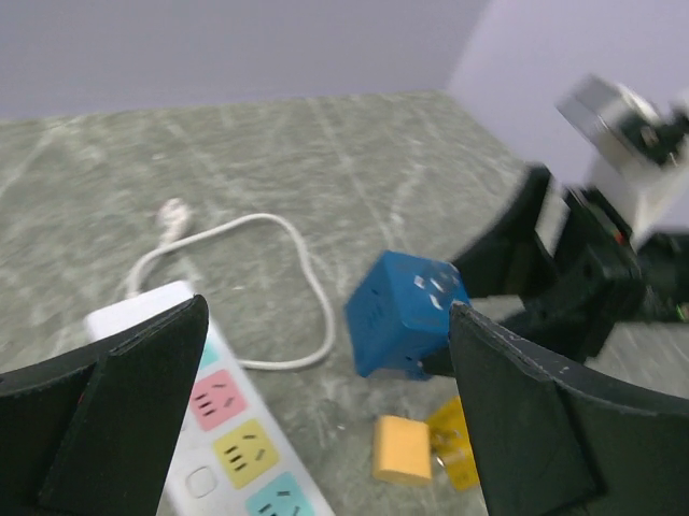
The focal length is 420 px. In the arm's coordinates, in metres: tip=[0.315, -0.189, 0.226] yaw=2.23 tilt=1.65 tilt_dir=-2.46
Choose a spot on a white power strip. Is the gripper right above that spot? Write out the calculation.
White power strip: pixel (235, 467)
Spot straight below the gripper: (252, 469)
Error right in the image ≈ -0.011 m
Error up in the image ≈ 0.001 m
Image right, in the arm's axes = (cos(yaw), sin(yaw)) = (cos(2.23), sin(2.23)) = (-0.612, 0.790)
Image up, in the arm's axes = (-sin(yaw), cos(yaw)) = (-0.790, -0.612)
Move = error right · image right + error up · image up = -0.011 · (-0.612, 0.790) + 0.001 · (-0.790, -0.612) = (0.006, -0.009) m
Goal = tip + move = (0.315, -0.189) + (0.006, -0.009) = (0.321, -0.198) m
Distance to move = √(0.006² + (-0.009)²) = 0.011 m
Lined up (within 0.02 m)? 0.011 < 0.02, so yes
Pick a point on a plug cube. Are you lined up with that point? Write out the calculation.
Plug cube: pixel (403, 440)
Spot straight below the gripper: (252, 469)
Error right in the image ≈ 0.112 m
Error up in the image ≈ 0.036 m
Image right, in the arm's axes = (cos(yaw), sin(yaw)) = (cos(2.23), sin(2.23)) = (-0.612, 0.790)
Image up, in the arm's axes = (-sin(yaw), cos(yaw)) = (-0.790, -0.612)
Move = error right · image right + error up · image up = 0.112 · (-0.612, 0.790) + 0.036 · (-0.790, -0.612) = (-0.097, 0.066) m
Goal = tip + move = (0.315, -0.189) + (-0.097, 0.066) = (0.218, -0.123) m
Distance to move = √((-0.097)² + 0.066²) = 0.117 m
Lined up (within 0.02 m)? 0.117 ≥ 0.02, so no
